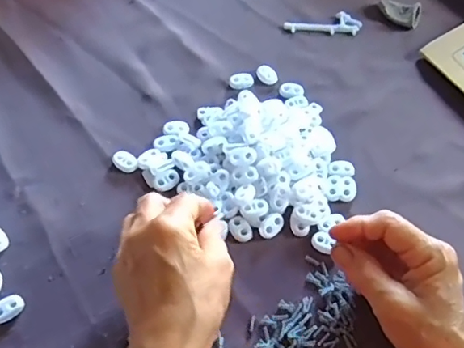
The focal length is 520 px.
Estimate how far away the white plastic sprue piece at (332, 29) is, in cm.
53.4
